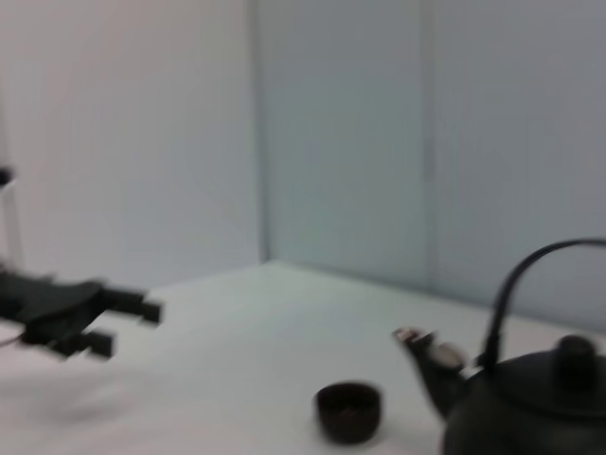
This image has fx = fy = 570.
Next: the spot at pixel (285,330) or the teapot at (529,399), which is closer to the camera? the teapot at (529,399)
Looking at this photo, what's the depth of the spot at pixel (589,190), in inches? roughly 22.5in
Estimate the distance that separates the teapot at (529,399) and the spot at pixel (445,267). Report lengths in inches. roughly 18.8in
